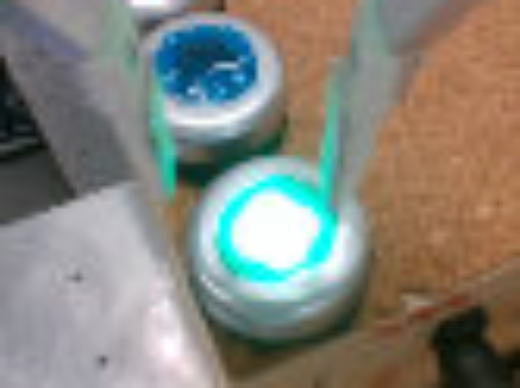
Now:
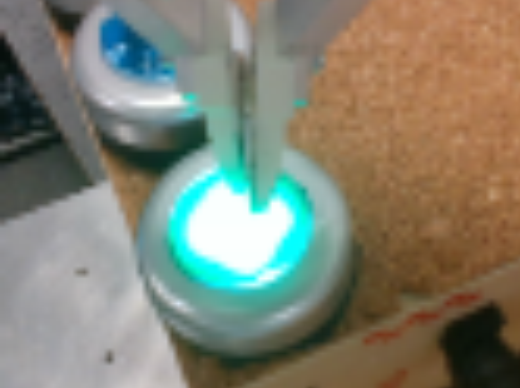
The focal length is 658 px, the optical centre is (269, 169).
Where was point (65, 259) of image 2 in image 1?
[61, 265]
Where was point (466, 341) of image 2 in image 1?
[457, 339]
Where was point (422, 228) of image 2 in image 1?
[426, 236]
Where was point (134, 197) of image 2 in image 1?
[173, 203]
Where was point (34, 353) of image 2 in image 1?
[29, 355]
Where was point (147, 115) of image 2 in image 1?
[191, 132]
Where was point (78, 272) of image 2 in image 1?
[74, 278]
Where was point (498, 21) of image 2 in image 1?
[488, 59]
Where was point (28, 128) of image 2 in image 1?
[12, 135]
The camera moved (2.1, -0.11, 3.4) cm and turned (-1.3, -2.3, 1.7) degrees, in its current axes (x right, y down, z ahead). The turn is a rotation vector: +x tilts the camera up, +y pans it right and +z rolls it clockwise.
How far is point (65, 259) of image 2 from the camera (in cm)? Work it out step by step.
In image 1: (61, 265)
Lens distortion: small
Without the rotation = (61, 265) rotated by (1.3, 2.3, -1.7) degrees = (93, 254)
Parallax in x = 93 - 65 = 28 px
Pixels from centre = 93 - 269 = -176 px
Depth = (focal length × move right - pixels from centre × move ahead) / parallax = (658 × 2.1 - (-176) × 3.4) / 28 = (1381.8 - (-598.4)) / 28 = 1980.2 / 28 = 70.7 cm
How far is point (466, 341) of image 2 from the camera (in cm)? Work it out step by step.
In image 1: (457, 339)
Lens distortion: small
Without the rotation = (457, 339) rotated by (1.3, 2.3, -1.7) degrees = (490, 319)
Parallax in x = 490 - 466 = 24 px
Pixels from centre = 490 - 269 = 221 px
Depth = (focal length × move right - pixels from centre × move ahead) / parallax = (658 × 2.1 - 221 × 3.4) / 24 = (1381.8 - 751.4) / 24 = 630.4 / 24 = 26.3 cm
